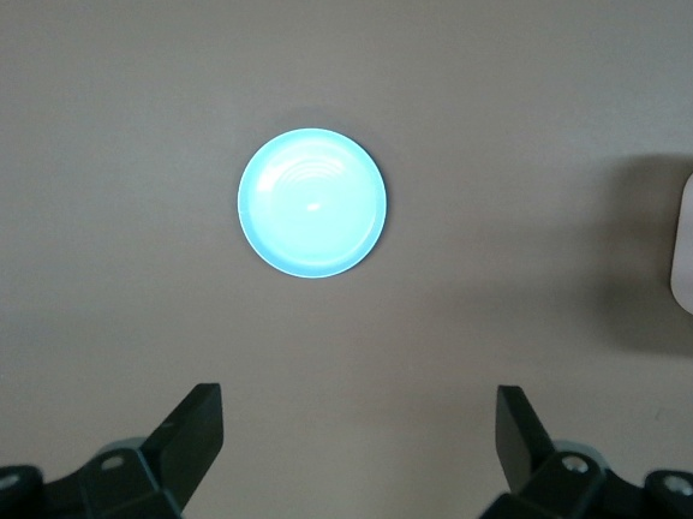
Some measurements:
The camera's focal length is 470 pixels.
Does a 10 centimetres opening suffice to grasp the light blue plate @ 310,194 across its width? no
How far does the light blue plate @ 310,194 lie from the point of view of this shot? 58.9 centimetres
